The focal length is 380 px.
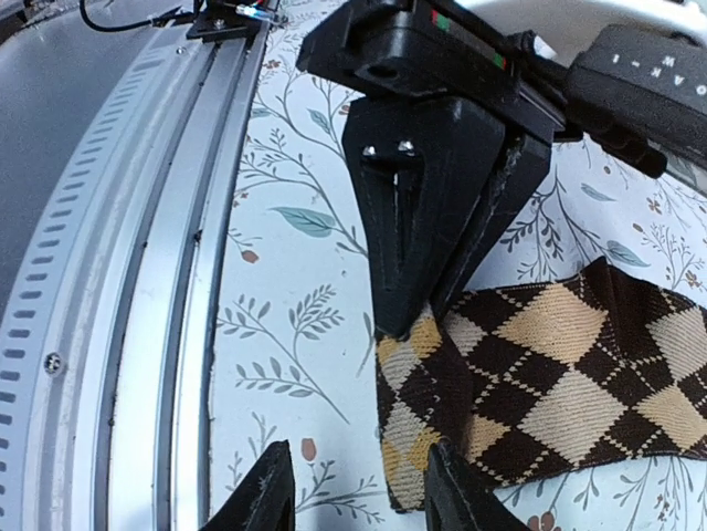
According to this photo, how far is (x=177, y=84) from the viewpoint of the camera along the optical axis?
247 millimetres

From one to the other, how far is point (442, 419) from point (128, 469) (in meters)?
0.12

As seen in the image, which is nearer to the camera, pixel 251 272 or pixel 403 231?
pixel 403 231

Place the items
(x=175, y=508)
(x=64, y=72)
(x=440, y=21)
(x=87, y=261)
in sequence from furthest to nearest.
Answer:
1. (x=64, y=72)
2. (x=87, y=261)
3. (x=175, y=508)
4. (x=440, y=21)

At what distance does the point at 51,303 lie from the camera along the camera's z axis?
145 mm

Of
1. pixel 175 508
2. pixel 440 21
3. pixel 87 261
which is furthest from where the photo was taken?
pixel 87 261

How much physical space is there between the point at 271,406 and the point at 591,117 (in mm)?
135

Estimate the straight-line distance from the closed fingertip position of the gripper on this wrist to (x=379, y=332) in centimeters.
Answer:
5.0

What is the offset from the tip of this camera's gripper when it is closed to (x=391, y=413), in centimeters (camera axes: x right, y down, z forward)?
(1.0, -0.4, 2.1)

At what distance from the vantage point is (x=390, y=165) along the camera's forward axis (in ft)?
0.44

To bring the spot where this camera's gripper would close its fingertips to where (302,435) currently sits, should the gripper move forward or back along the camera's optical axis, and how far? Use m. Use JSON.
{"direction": "forward", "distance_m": 0.032}

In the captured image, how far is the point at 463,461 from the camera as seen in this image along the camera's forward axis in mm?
76

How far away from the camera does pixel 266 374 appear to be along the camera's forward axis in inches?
5.42

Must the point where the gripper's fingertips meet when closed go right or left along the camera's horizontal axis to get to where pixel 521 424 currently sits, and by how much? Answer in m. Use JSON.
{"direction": "right", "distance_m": 0.058}

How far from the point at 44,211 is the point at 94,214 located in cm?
4.6

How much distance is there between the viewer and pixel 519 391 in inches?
4.90

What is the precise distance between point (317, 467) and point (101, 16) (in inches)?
24.51

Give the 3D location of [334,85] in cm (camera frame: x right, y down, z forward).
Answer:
(-1.5, -12.5, 24.6)

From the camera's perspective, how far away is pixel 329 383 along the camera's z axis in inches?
5.38

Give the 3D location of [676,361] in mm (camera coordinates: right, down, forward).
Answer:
(145, 44, 123)

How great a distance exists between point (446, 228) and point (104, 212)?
0.593 feet

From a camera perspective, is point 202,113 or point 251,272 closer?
point 251,272

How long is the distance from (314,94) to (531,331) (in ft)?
0.66

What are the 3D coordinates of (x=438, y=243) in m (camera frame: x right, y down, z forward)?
(0.024, -0.006, 0.110)

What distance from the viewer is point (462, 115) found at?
9.2 cm

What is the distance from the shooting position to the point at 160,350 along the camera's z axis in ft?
0.46
